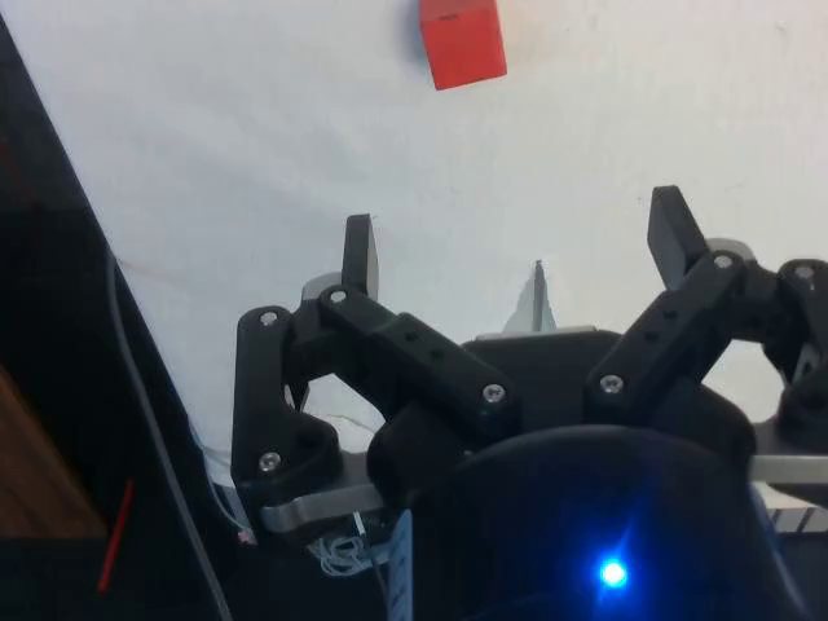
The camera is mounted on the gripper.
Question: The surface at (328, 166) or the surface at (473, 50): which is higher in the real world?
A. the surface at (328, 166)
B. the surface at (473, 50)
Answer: B

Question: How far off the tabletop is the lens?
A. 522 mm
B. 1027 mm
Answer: A

